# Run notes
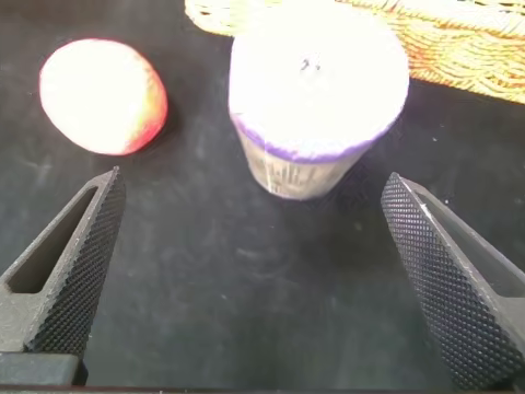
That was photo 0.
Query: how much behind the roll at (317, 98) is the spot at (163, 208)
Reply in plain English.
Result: Close to 4.5 in.
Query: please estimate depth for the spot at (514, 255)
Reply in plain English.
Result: I'd say 8.9 in.
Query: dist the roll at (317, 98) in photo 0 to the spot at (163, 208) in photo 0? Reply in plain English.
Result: I get 5.9 in.
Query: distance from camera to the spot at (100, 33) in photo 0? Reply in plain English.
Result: 10.2 in, roughly.
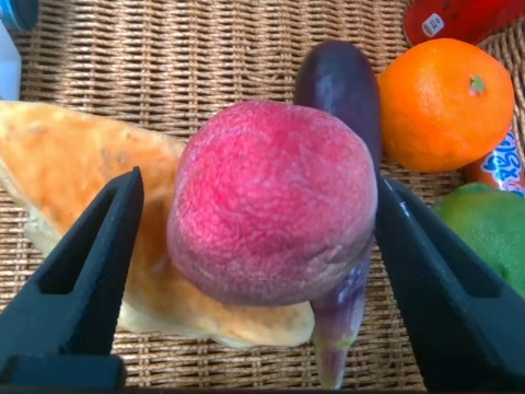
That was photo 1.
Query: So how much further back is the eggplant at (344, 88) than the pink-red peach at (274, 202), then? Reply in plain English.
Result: Estimated 3.6 in.
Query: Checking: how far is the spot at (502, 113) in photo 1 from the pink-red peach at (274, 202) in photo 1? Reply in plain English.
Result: I'd say 6.6 in.
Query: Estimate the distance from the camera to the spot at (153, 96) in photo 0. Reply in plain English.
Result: Around 8.4 in.
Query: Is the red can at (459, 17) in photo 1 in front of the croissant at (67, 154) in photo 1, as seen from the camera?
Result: no
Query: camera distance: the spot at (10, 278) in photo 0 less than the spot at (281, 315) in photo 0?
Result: yes
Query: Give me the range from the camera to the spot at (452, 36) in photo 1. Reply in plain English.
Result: That's 9.2 in.
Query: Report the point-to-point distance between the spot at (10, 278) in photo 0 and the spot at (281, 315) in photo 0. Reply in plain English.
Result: That's roughly 6.9 in.
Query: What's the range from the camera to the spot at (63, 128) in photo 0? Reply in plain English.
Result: 8.1 in.
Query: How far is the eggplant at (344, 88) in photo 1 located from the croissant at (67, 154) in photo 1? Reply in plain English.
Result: About 5.2 in.
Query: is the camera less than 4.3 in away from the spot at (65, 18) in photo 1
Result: no
